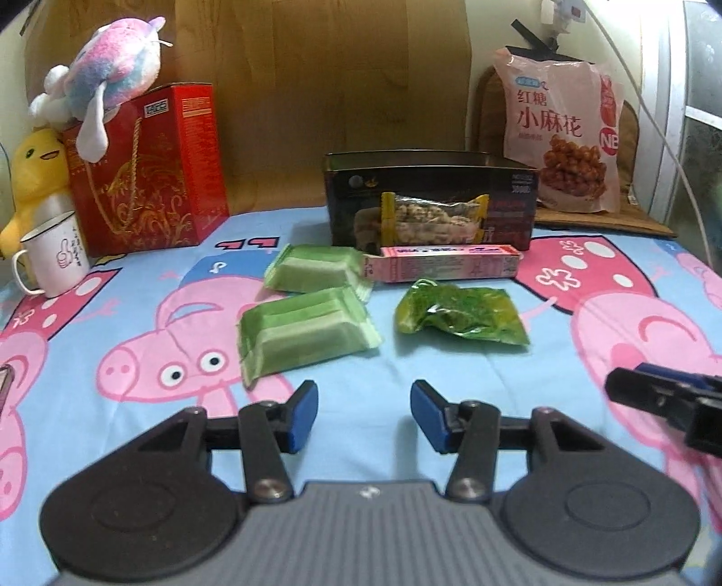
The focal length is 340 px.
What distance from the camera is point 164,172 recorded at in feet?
0.998

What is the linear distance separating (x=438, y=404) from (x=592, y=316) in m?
0.187

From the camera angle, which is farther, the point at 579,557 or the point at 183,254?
the point at 183,254

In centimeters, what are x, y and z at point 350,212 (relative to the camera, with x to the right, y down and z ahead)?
(-1.6, -8.1, 27.1)

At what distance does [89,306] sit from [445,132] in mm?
504

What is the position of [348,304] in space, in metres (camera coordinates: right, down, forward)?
(-0.014, -0.004, 0.216)

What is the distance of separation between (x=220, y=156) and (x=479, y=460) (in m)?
0.491

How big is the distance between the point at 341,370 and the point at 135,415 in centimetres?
13.1

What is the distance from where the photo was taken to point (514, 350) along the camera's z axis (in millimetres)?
200

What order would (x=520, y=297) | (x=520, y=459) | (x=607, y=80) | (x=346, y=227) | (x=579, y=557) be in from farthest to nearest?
(x=607, y=80) > (x=346, y=227) > (x=520, y=297) > (x=520, y=459) > (x=579, y=557)

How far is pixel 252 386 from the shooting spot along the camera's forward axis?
7.17 inches

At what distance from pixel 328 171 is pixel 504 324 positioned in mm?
178

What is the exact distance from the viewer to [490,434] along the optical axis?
80mm

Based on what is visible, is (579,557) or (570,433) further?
(570,433)

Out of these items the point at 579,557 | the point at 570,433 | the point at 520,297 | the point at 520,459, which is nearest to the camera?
the point at 579,557

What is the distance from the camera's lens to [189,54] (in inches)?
12.40

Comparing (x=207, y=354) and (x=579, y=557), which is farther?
(x=207, y=354)

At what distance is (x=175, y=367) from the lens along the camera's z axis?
0.193 metres

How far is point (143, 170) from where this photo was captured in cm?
29.9

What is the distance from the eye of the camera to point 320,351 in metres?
0.195

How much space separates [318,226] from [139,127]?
0.250m

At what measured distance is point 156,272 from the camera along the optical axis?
30.0 centimetres

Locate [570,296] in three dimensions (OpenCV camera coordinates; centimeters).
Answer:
(16.7, -1.2, 24.4)
